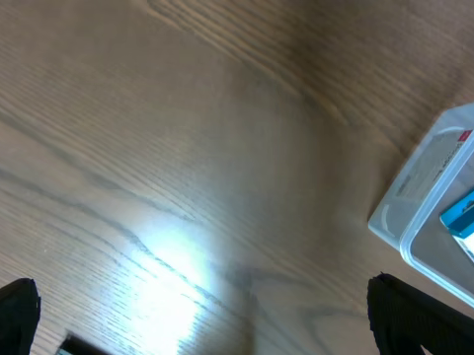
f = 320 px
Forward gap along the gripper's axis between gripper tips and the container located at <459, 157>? ~7.0 inches
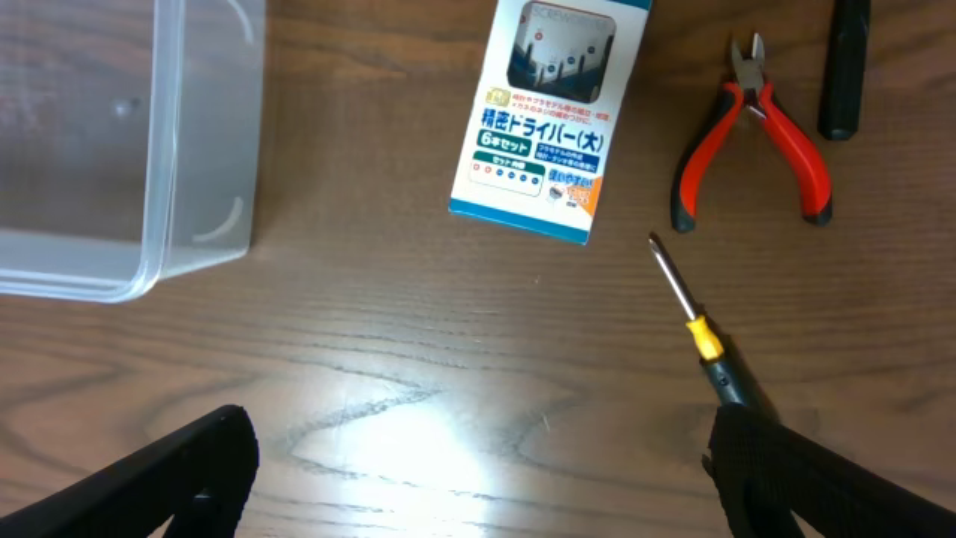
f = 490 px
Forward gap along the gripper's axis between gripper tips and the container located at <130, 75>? ~9.1 inches
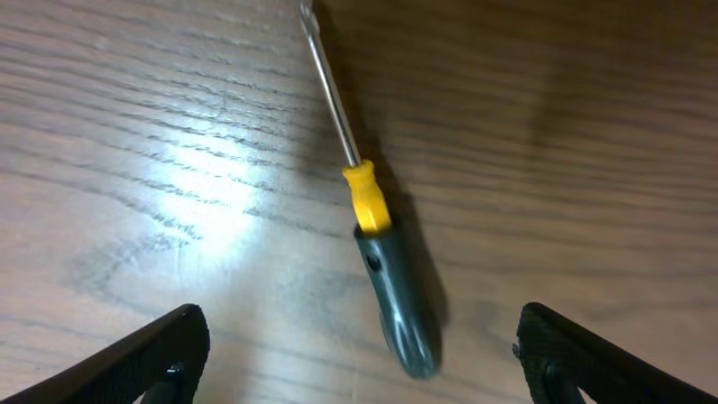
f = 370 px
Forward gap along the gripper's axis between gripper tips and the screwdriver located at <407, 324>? ~1.4 inches
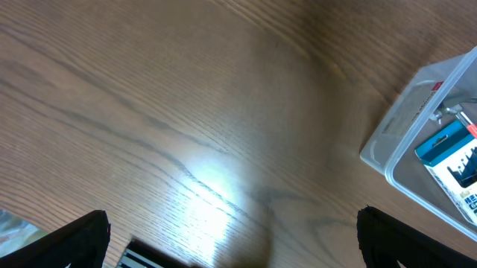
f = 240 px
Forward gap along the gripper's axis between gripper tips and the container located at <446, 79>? ~7.6 inches
